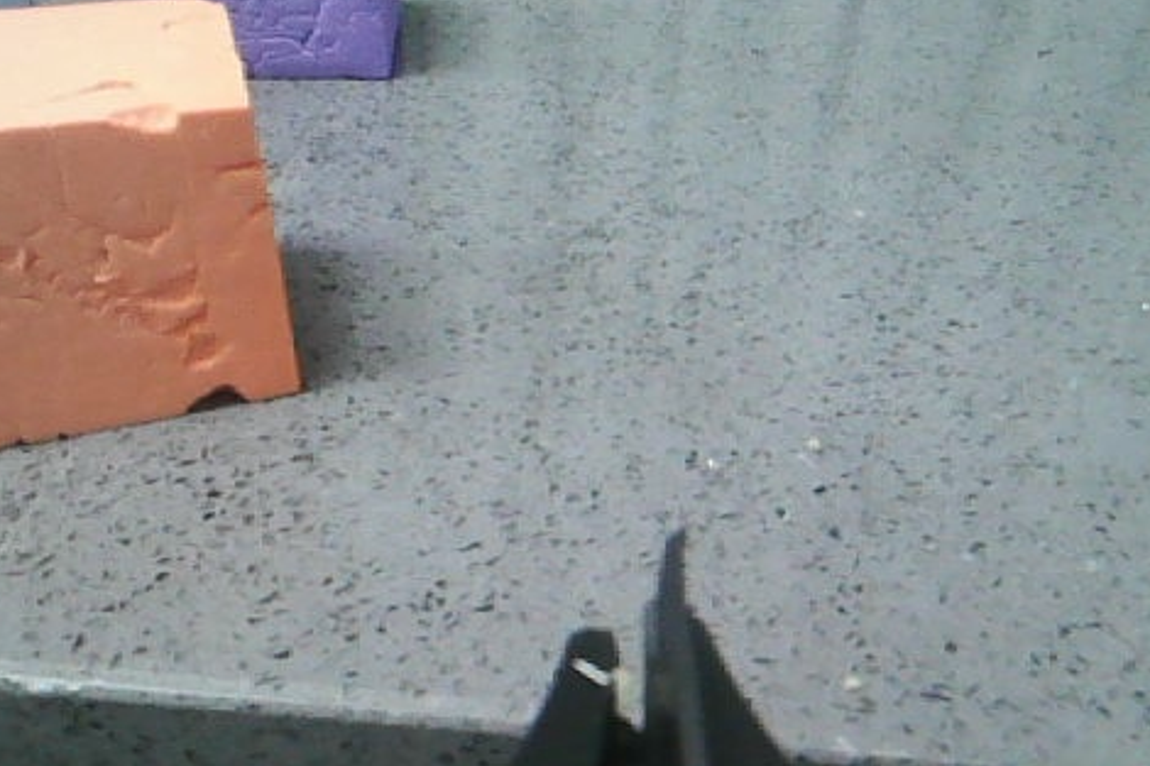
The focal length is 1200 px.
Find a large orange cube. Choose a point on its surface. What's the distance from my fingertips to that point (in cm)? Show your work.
Where the fingertips would meet: at (649, 718), depth ~ 11.7 cm
Large orange cube: at (57, 182), depth ~ 19.5 cm
Ahead = object depth - fingertip depth = 19.5 - 11.7 = 7.8 cm
Right of the fingertips ~ -9.3 cm
Down from the fingertips ~ -6.5 cm
Total distance = sqrt(ahead**2 + right**2 + down**2) = sqrt(7.8**2 + (-9.3)**2 + (-6.5)**2) = 13.8 cm
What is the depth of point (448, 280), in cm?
27.0
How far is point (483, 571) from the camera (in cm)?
19.6
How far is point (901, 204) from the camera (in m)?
0.305
